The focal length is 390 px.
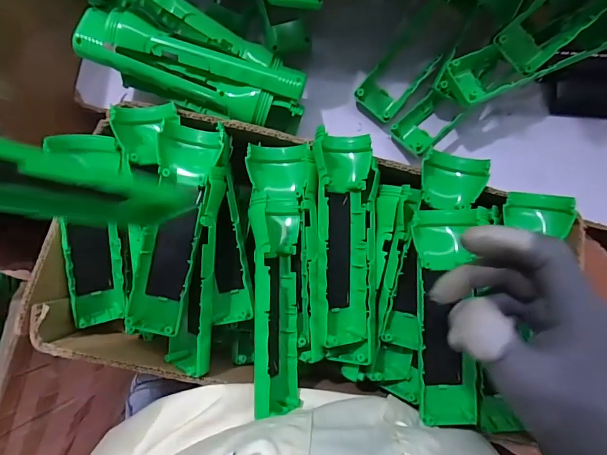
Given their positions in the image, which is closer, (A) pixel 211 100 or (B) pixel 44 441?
(A) pixel 211 100

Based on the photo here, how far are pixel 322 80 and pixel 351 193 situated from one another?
0.128 metres

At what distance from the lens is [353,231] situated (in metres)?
0.318

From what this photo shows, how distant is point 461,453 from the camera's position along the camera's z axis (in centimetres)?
22.3

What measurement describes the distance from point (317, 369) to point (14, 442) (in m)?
0.430

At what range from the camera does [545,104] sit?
366 mm

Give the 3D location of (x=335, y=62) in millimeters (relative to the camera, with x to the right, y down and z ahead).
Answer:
(30, -157, 375)

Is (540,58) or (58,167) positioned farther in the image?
(540,58)

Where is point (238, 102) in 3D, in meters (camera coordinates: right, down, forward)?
(-0.054, -0.104, 0.326)

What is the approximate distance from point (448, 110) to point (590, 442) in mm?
274

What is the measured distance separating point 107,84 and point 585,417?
448 millimetres

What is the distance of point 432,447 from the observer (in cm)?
22.0

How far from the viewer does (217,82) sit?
32.8 centimetres

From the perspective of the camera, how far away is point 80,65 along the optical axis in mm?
381

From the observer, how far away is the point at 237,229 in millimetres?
319

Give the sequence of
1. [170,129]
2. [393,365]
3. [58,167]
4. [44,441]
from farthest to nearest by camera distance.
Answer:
1. [44,441]
2. [393,365]
3. [170,129]
4. [58,167]

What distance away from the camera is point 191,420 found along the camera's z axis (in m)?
0.287

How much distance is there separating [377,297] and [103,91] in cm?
32.1

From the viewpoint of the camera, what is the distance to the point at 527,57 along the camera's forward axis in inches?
12.42

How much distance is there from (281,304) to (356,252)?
7.3 cm

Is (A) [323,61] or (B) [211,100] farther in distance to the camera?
(A) [323,61]

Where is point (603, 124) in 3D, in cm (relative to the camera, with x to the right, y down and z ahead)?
(28.4, -9.7, 37.3)

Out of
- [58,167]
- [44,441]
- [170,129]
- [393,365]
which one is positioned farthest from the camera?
[44,441]
